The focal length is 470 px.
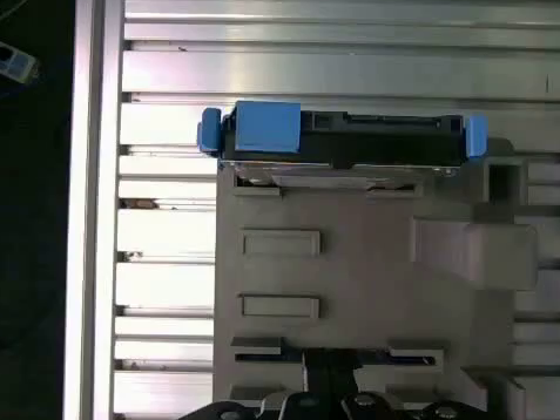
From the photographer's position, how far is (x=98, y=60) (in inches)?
13.99

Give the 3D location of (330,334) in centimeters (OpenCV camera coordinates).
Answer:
(3.6, 9.0, 33.7)

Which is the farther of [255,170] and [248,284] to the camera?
[248,284]

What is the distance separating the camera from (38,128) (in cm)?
120.1

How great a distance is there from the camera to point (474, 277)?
0.20 meters

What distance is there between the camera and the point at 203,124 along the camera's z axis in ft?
0.60

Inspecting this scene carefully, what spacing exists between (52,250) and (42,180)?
18.1 cm

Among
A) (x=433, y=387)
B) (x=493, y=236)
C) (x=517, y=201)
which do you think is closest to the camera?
(x=493, y=236)

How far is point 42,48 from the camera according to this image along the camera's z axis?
1201mm

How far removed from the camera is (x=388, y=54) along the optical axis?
1.130 ft

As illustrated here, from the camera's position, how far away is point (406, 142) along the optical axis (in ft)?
0.62

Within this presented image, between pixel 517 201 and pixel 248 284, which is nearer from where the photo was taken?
pixel 517 201

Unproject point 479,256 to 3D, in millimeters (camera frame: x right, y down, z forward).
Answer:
(87, 20, 199)

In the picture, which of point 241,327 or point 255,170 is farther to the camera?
point 241,327

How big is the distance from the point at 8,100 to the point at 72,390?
42.92 inches

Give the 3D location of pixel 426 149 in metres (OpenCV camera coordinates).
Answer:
(0.061, -0.025, 0.190)

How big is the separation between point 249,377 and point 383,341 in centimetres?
9.9

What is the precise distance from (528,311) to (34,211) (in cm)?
118.4

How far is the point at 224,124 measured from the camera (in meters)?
0.19

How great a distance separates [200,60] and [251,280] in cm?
16.9

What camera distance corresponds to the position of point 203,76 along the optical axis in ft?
1.15

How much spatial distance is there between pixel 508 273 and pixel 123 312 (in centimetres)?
27.1

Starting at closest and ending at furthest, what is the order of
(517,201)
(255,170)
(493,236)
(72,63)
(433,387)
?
(493,236)
(255,170)
(517,201)
(433,387)
(72,63)
